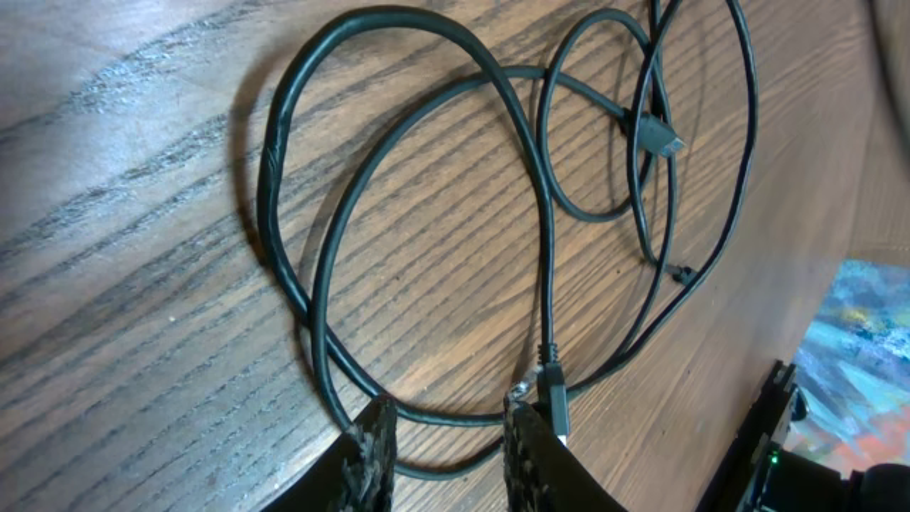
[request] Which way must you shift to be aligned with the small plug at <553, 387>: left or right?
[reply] right
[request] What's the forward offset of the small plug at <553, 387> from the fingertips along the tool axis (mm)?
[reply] 73 mm
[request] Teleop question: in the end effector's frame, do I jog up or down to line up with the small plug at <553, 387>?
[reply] down
